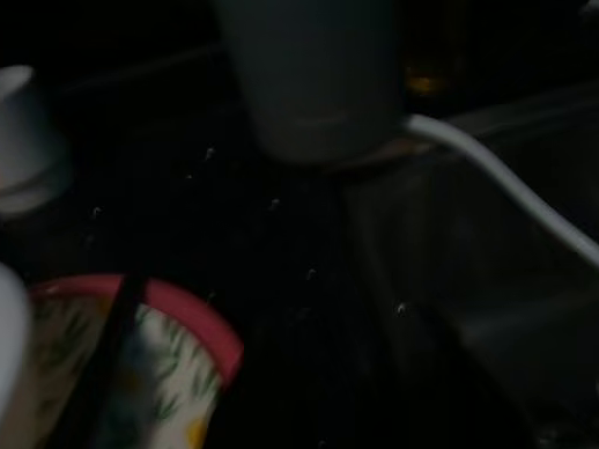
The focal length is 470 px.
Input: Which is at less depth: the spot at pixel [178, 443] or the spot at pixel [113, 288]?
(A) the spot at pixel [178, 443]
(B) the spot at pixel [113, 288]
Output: A
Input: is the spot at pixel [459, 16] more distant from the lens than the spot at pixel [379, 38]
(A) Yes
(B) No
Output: A
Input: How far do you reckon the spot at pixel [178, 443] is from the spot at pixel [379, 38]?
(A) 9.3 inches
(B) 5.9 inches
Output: A
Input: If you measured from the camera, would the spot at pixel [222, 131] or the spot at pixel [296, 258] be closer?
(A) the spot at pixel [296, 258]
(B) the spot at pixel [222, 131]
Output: A
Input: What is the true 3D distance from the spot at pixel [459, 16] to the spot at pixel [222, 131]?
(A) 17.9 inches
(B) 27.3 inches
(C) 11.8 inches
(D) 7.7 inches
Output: D
